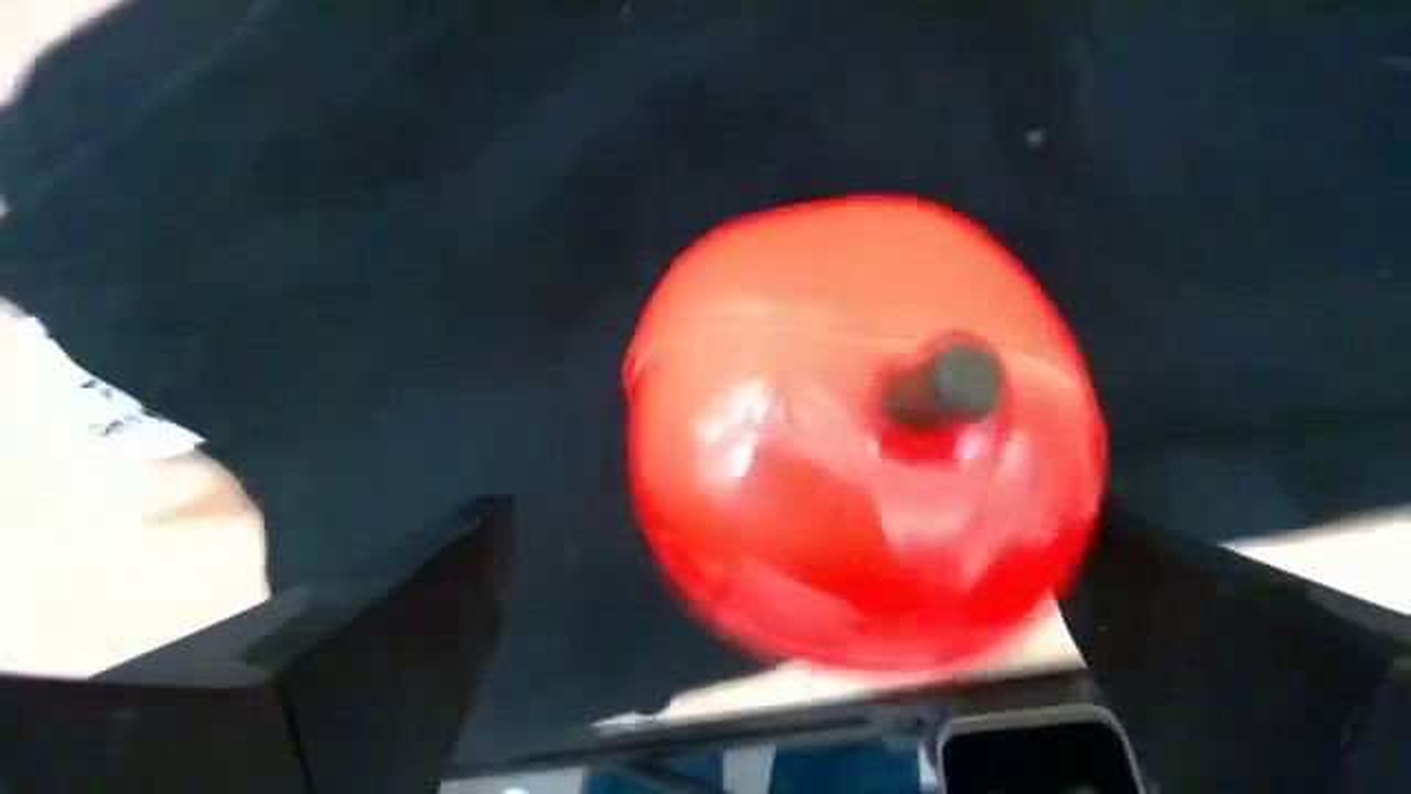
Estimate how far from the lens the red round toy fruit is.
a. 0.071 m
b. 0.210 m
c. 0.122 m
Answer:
a
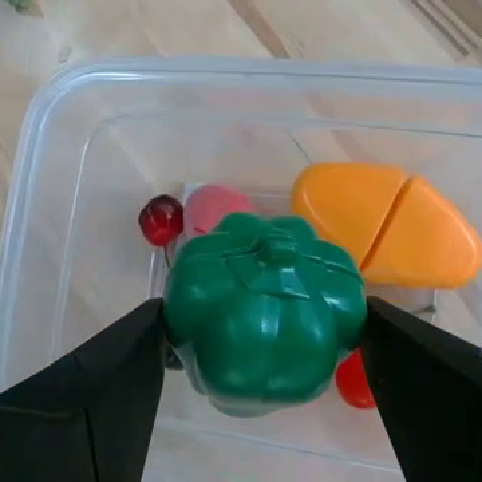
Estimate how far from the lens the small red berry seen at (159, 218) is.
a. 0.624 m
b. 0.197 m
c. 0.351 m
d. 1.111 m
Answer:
b
